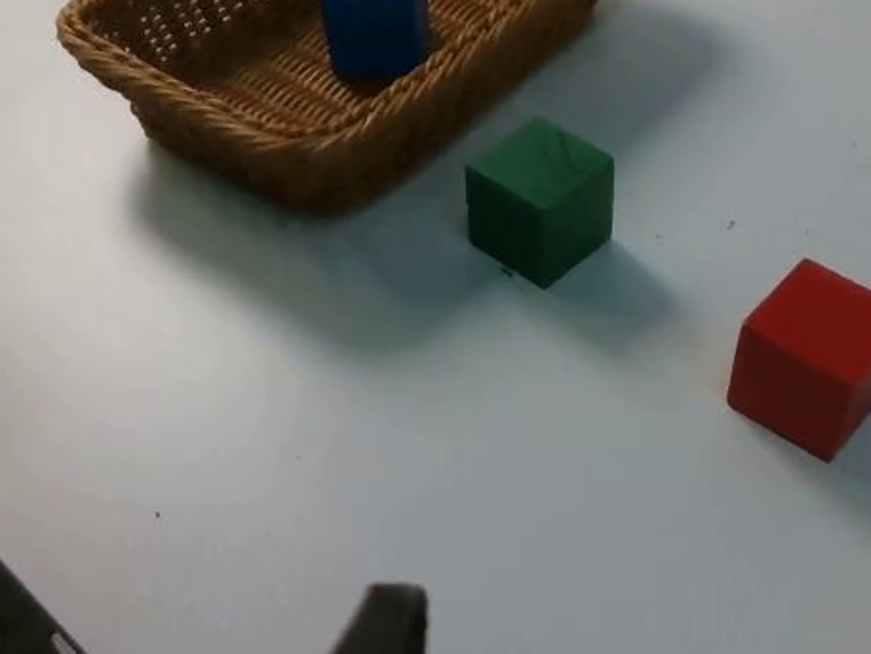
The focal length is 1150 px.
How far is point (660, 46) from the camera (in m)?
0.672
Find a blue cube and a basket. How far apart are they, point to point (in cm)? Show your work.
Blue cube: at (373, 8), depth ≈ 60.6 cm
Basket: at (248, 134), depth ≈ 52.0 cm
Difference across the image ≈ 9.5 cm
Depth difference = 60.6 − 52.0 = 8.6 cm
Total distance = √(difference across the image² + depth difference²) = √(9.5² + 8.6²) = 12.8 cm
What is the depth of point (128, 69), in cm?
55.6
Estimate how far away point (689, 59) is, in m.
0.663
